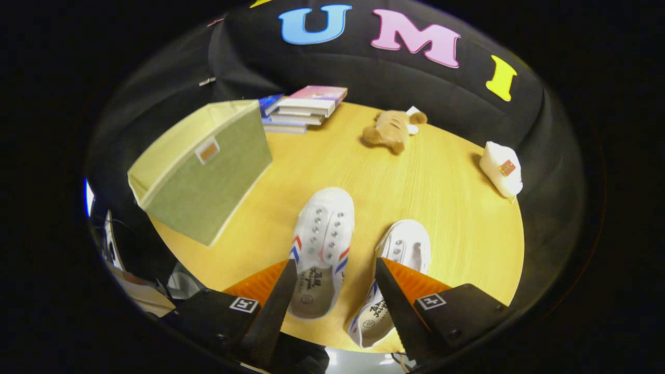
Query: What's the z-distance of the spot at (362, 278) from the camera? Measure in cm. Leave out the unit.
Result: 23.1
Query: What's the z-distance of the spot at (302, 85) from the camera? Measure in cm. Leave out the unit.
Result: 65.1
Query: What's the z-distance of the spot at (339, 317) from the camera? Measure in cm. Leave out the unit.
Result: 18.9
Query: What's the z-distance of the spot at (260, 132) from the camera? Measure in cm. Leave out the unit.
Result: 29.7
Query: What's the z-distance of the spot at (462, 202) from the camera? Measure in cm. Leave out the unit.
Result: 32.5
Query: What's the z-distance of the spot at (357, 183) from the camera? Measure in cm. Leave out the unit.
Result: 35.1
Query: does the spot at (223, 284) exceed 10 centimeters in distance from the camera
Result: yes
